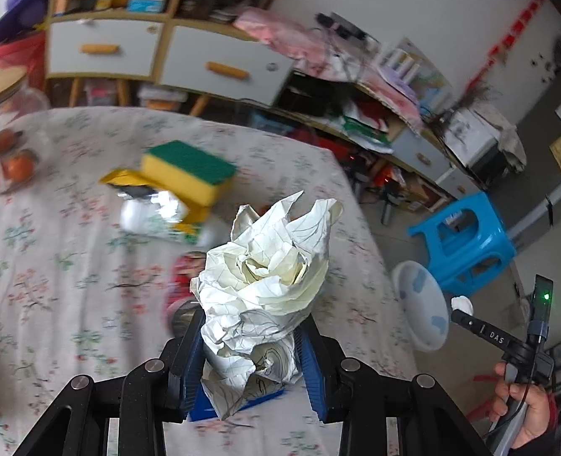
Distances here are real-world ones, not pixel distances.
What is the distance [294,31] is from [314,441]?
3.313ft

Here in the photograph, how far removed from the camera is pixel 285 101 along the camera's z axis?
81.8 centimetres

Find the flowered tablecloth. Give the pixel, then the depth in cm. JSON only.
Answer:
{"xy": [52, 261], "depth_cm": 17.8}

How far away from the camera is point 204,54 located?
61.0cm

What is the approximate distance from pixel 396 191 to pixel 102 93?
1.309 metres

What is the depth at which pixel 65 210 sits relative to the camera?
211mm

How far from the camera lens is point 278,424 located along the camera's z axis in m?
0.201

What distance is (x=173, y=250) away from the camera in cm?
25.8

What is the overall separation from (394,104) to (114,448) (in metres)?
1.180

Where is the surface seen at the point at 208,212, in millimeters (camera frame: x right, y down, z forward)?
(-75, -17, 261)

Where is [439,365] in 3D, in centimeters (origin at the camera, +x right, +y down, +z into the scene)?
(70.6, 56.2, 84.0)

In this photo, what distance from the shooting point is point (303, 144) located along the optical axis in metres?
0.505

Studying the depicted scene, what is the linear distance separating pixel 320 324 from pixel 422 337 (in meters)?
0.333

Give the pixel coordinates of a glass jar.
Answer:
[4, 136]

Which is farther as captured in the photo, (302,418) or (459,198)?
(459,198)

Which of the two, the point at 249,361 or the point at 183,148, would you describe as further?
the point at 183,148

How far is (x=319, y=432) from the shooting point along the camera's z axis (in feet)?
0.691

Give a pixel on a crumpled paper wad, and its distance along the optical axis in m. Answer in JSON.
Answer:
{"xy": [266, 287], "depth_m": 0.081}

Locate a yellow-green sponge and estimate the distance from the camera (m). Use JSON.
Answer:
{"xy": [189, 170], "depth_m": 0.236}

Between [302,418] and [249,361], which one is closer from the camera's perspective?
[249,361]

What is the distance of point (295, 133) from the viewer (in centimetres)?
96.1
